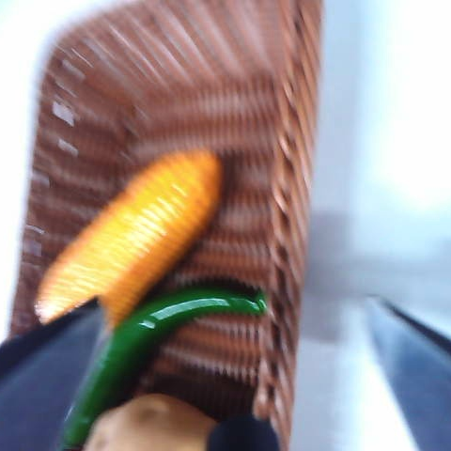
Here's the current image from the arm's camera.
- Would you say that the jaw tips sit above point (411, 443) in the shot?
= yes
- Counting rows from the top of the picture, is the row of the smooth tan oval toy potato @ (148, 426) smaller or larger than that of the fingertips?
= larger
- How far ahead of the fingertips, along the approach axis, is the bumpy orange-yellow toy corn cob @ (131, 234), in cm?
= 9.5
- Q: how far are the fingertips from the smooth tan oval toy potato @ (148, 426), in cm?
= 7.3
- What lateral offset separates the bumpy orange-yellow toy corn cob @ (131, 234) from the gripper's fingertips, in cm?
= 5.6 left
